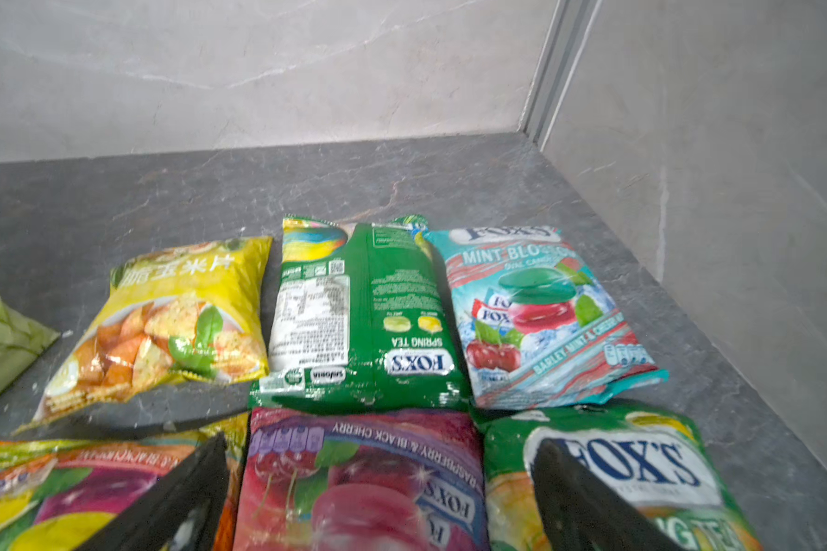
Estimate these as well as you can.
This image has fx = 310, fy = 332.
- fingertips → the glossy green snack packet at <16, 345> (m): 0.262
